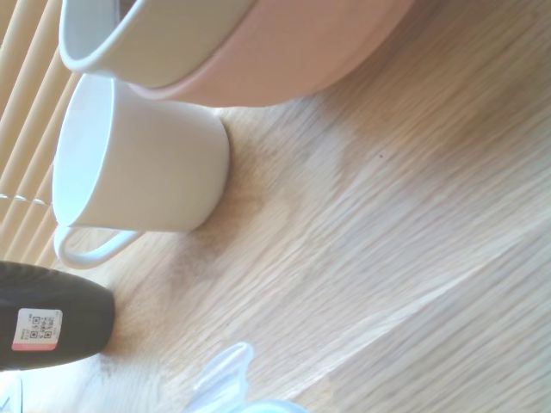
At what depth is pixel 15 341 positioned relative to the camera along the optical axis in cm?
37.5

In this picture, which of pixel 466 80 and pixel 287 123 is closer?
pixel 466 80

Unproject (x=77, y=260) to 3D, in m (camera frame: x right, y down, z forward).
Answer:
(-0.135, 0.033, 0.342)

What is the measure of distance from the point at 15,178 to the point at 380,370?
512 millimetres

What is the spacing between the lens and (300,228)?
26.6cm

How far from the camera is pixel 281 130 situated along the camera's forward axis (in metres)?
0.295

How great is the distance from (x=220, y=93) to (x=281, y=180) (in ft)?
0.312

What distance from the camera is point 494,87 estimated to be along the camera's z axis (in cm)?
19.5

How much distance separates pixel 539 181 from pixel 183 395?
24.7 cm

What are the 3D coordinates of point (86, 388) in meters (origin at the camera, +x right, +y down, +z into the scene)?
(-0.170, 0.155, 0.452)

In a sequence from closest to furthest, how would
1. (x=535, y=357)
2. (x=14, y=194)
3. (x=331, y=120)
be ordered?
(x=535, y=357)
(x=331, y=120)
(x=14, y=194)

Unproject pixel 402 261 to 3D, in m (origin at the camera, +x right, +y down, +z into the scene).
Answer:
(0.049, 0.022, 0.213)

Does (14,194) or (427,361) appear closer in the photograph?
(427,361)

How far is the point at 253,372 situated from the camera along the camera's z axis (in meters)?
0.277

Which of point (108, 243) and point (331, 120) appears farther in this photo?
point (108, 243)

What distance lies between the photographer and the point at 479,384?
0.589ft

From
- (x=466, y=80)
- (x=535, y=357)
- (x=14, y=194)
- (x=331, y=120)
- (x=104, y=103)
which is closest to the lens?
(x=535, y=357)

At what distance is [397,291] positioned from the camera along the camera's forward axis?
21.3 cm

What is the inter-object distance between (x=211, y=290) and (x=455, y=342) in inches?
6.77

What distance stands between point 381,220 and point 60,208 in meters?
0.211

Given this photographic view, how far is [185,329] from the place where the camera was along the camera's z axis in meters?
0.339

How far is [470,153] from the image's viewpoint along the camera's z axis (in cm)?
19.8

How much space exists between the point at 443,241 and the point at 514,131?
0.155 feet
